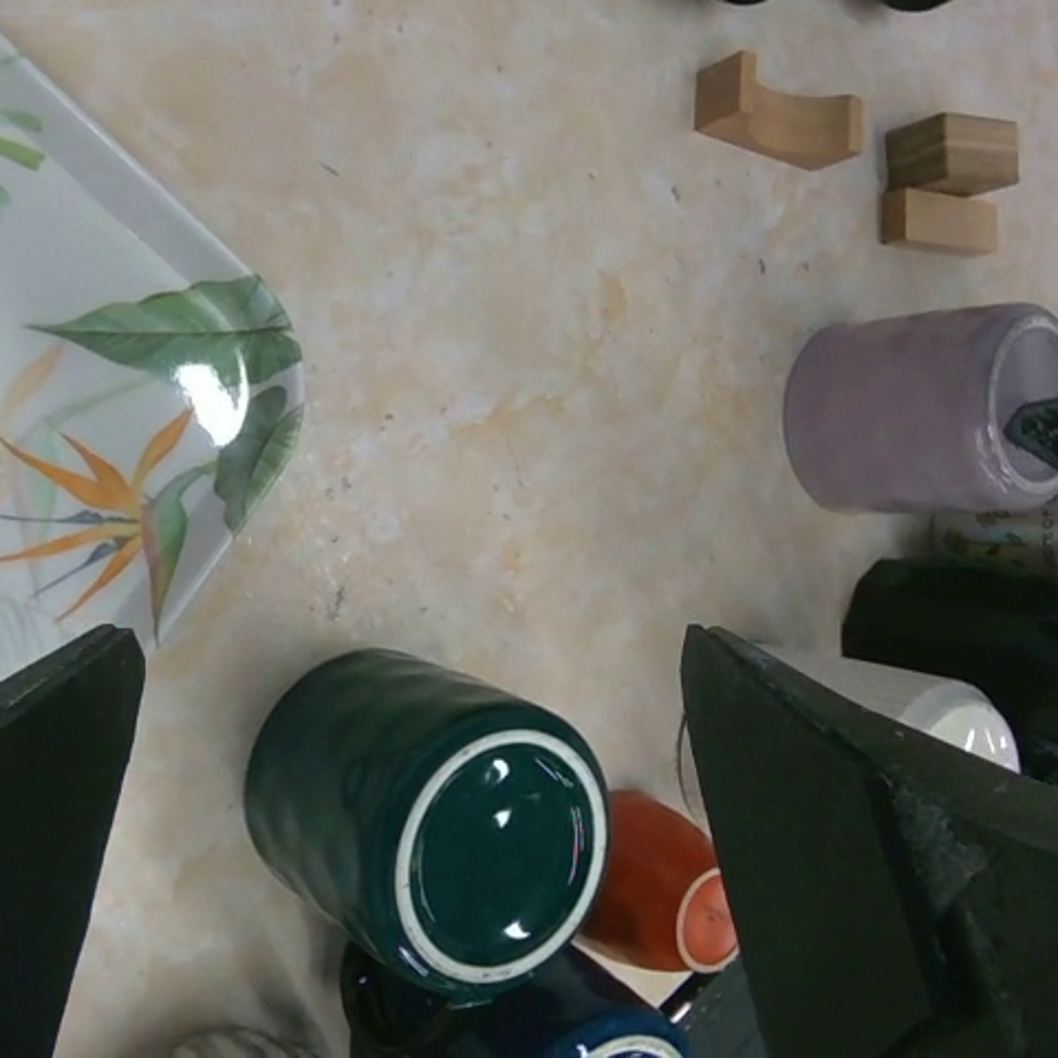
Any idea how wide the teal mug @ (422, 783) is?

About 7.6 centimeters.

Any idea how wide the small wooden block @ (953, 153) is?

About 3.5 centimeters.

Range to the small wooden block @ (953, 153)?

About 43.5 centimeters.

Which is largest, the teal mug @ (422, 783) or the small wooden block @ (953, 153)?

The teal mug.

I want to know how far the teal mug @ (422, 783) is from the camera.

About 24.5 centimeters.

